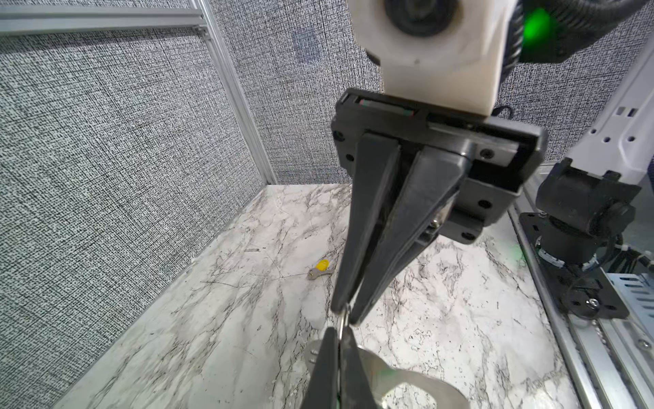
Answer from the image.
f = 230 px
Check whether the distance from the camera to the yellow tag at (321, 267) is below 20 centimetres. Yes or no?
no
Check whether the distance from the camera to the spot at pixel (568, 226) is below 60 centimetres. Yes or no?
yes
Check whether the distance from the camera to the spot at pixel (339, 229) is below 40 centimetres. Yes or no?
no
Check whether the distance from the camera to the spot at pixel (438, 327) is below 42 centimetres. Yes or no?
yes
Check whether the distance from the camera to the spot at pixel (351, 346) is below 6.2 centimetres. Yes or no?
no
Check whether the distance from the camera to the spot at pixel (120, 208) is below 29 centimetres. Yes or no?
no
